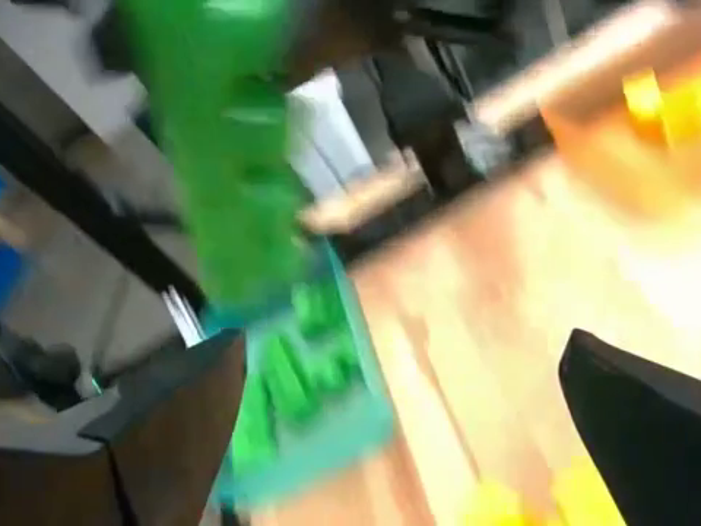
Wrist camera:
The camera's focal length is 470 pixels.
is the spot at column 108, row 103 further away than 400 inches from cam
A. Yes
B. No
B
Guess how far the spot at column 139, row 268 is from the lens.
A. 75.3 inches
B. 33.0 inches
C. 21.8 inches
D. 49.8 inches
C
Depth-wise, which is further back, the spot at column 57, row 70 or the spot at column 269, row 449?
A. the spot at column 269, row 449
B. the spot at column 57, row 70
B
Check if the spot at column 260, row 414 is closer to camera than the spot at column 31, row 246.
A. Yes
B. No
A
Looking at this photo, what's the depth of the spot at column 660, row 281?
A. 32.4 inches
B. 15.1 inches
B
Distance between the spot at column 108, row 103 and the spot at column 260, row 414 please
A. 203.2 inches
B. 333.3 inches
A
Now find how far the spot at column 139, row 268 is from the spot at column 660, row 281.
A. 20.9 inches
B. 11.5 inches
A
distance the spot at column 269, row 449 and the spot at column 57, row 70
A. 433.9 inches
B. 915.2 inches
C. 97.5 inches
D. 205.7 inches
D
